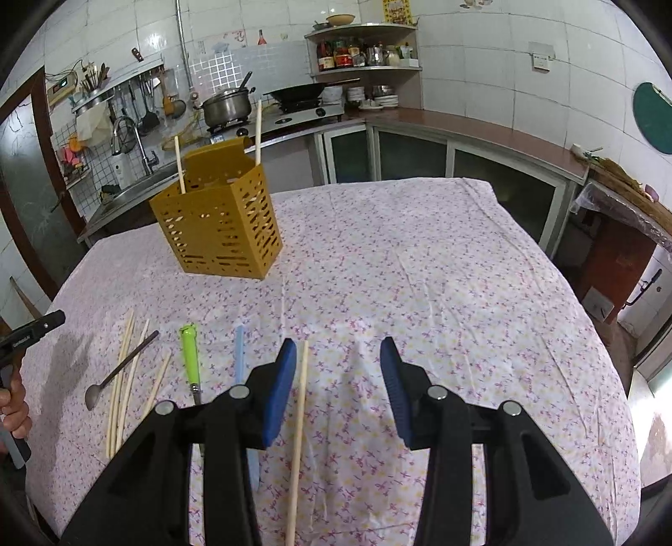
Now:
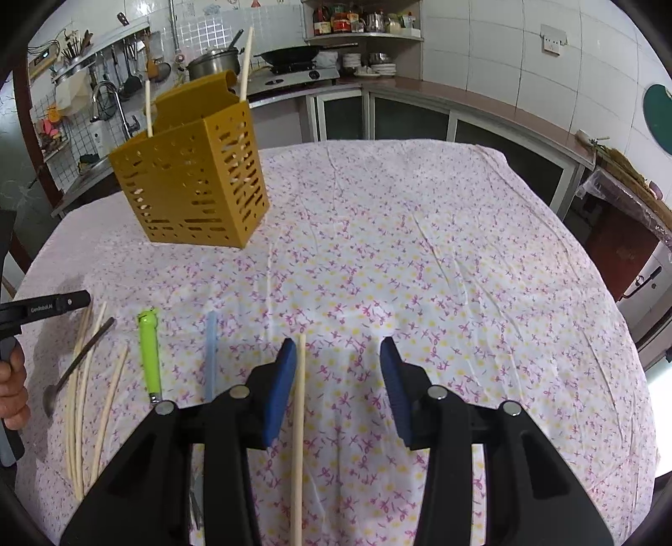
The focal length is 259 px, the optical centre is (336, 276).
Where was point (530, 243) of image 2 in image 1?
[496, 265]
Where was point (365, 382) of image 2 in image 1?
[349, 373]
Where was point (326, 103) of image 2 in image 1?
[333, 139]
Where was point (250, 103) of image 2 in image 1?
[263, 145]
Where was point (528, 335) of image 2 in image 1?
[484, 340]
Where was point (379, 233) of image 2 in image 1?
[367, 266]
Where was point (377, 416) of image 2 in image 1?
[357, 396]
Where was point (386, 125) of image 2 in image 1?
[390, 158]
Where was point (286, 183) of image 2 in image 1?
[296, 225]
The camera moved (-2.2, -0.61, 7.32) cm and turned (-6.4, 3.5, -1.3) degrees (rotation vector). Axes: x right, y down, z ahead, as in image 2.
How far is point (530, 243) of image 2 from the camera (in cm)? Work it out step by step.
Same point in image 1: (496, 265)
Lens distortion: too large to triangulate
Depth ≈ 22.1 cm
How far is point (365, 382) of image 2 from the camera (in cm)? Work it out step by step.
Same point in image 1: (349, 373)
Lens distortion: too large to triangulate
Depth ≈ 15.2 cm
